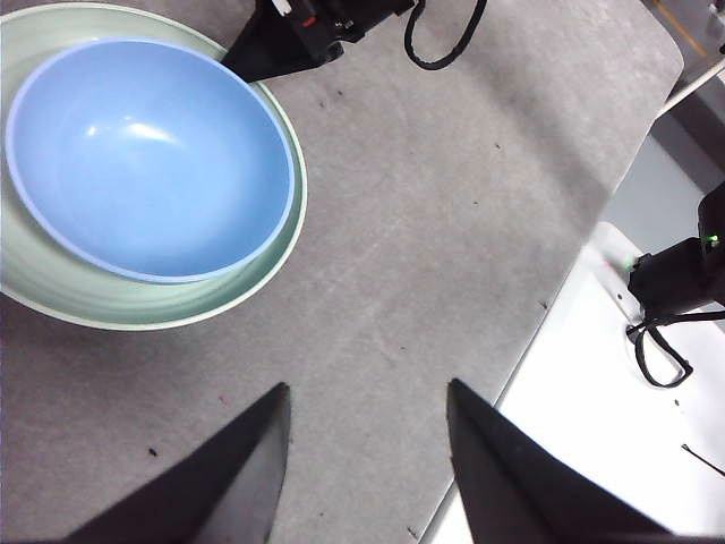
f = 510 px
The gap between the jaw tips and the blue bowl at pixel (150, 161) is about 24.0 centimeters.
The gap between the jaw tips and the green plate at pixel (43, 277) is about 20.4 centimeters.
